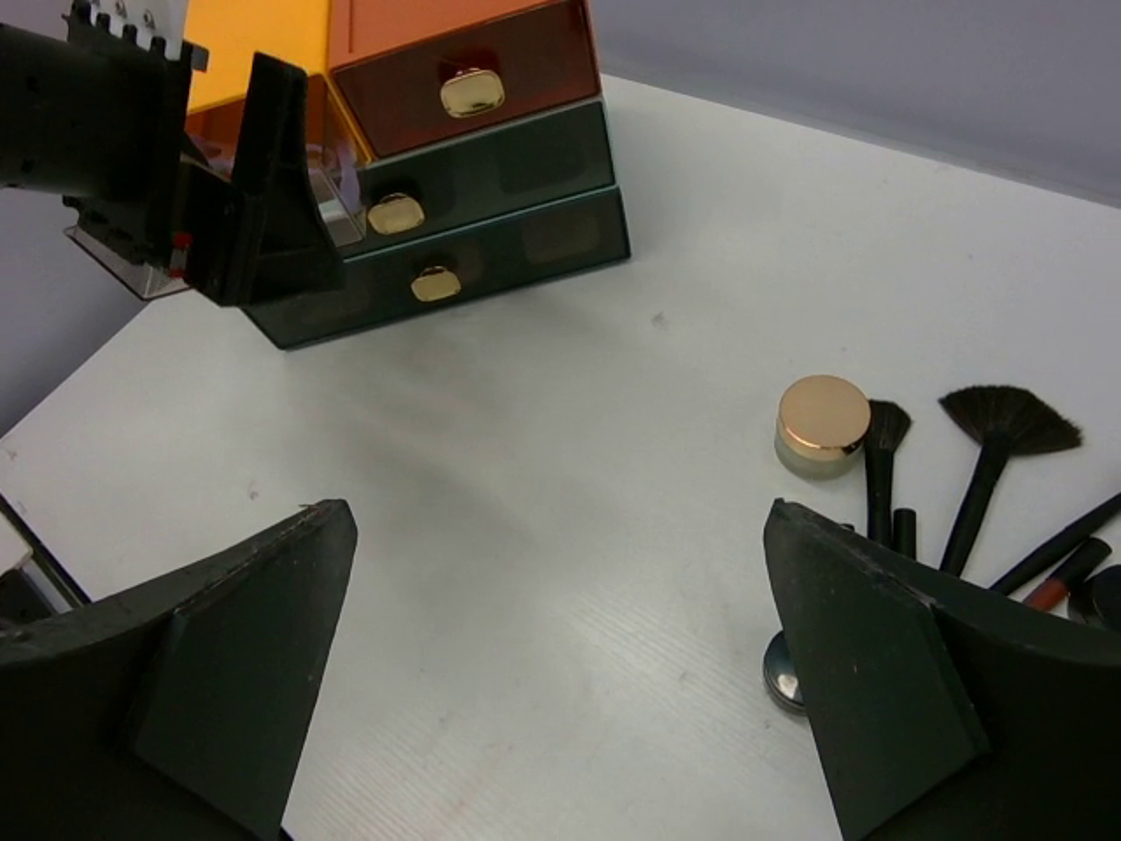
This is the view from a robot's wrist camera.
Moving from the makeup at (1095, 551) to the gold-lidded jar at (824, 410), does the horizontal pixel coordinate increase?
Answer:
no
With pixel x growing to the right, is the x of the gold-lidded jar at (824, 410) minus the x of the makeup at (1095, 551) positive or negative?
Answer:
negative
